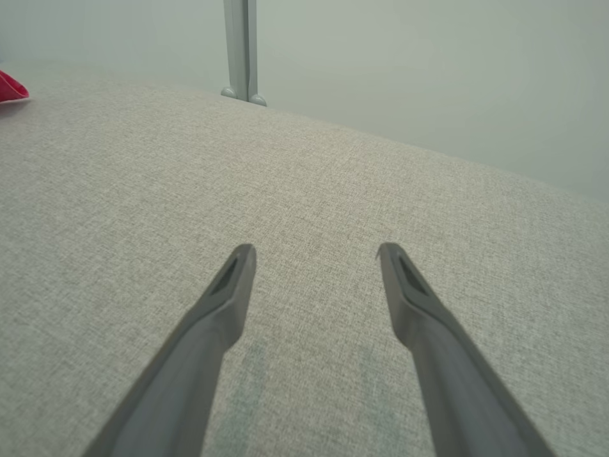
Operator: I want to know how far the metal post at pixel (241, 48) is from the camera.
A) 0.986 m
B) 0.567 m
Robot: B) 0.567 m
Operator: I want to know how far pixel (545, 116) is from the camera.
A) 0.944 m
B) 0.464 m
Robot: B) 0.464 m
Operator: I want to know how far pixel (416, 57) is from the camera.
A) 0.747 m
B) 0.485 m
Robot: B) 0.485 m
Operator: I want to know how far pixel (411, 96) is from the camera.
A) 0.523 m
B) 0.123 m
C) 0.254 m
Robot: A) 0.523 m
Operator: I want to know how far pixel (507, 114) is from the camera.
A) 0.251 m
B) 0.483 m
Robot: B) 0.483 m
Operator: I want to know how far pixel (386, 383) is from the camera.
A) 0.123 m
B) 0.548 m
C) 0.260 m
D) 0.059 m
Robot: A) 0.123 m
Operator: Find the distance between pixel (6, 175) and the metal post at pixel (241, 48).
A) 0.987 m
B) 0.477 m
Robot: B) 0.477 m
